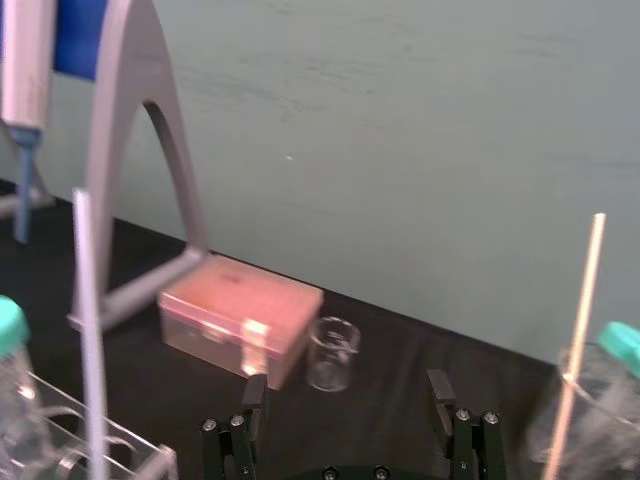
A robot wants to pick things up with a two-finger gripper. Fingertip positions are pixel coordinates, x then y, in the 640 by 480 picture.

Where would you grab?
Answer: [[298, 379], [361, 348]]

